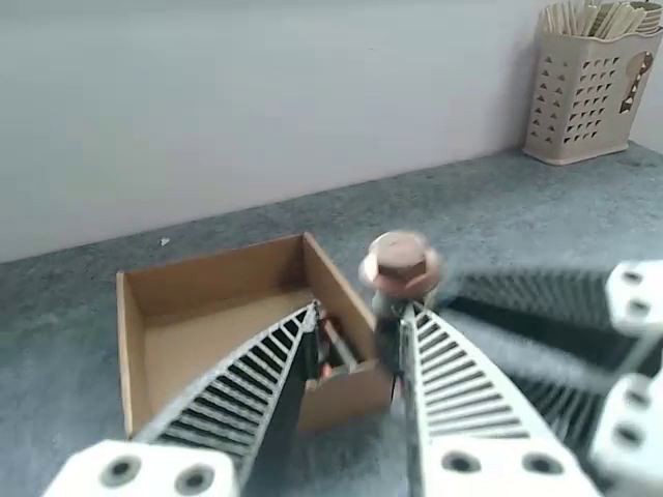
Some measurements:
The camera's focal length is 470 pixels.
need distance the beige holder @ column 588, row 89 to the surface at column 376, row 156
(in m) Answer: approx. 0.268 m
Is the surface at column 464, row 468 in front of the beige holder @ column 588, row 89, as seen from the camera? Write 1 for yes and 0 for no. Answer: 1
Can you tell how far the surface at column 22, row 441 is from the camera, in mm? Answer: approx. 268 mm
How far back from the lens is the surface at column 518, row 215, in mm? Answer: approx. 493 mm
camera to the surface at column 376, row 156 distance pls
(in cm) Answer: approx. 57.1 cm
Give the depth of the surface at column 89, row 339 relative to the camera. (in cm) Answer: approx. 33.4 cm
